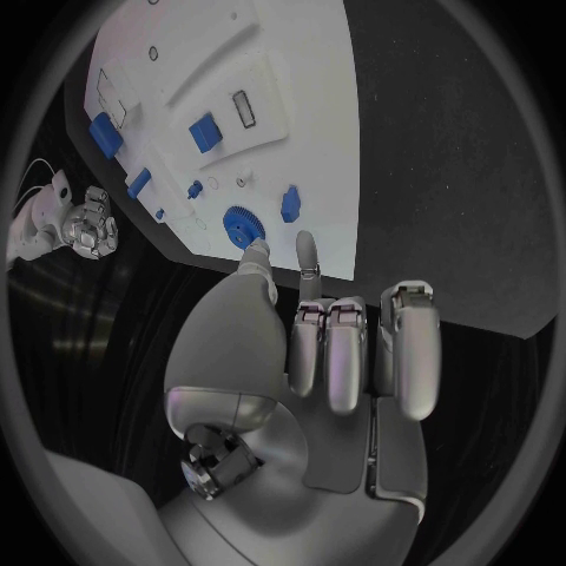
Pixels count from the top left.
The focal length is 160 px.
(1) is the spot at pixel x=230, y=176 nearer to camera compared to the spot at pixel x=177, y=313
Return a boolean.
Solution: true
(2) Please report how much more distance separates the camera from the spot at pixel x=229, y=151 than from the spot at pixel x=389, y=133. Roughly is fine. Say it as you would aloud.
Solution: forty-three millimetres
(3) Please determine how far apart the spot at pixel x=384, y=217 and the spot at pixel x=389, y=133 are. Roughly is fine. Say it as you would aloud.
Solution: sixty-six millimetres
